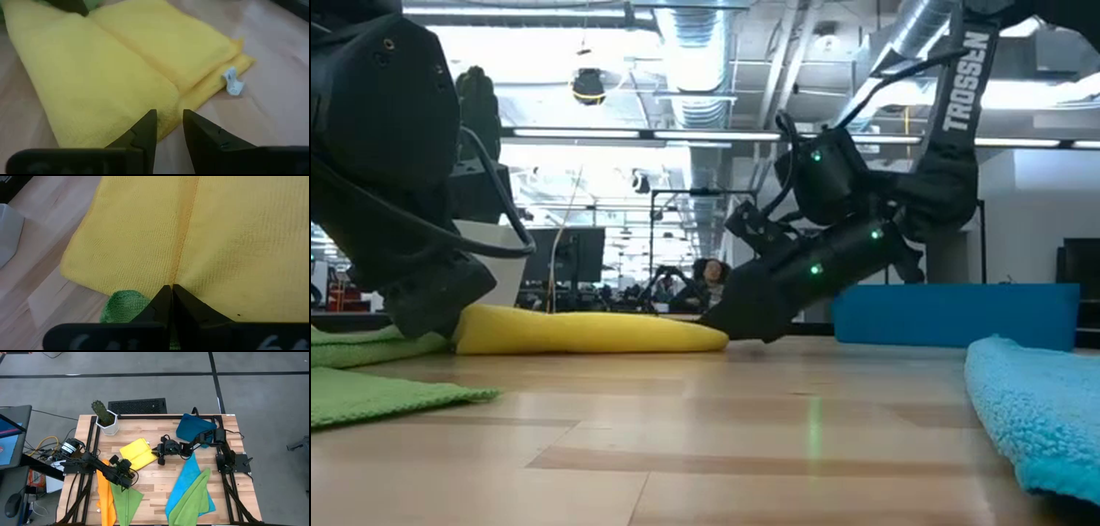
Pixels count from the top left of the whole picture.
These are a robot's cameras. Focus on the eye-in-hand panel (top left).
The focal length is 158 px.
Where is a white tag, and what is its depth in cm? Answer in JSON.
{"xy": [233, 82], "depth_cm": 14.3}
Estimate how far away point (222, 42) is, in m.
0.176
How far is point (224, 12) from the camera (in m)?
0.266
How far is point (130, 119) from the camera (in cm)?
10.9
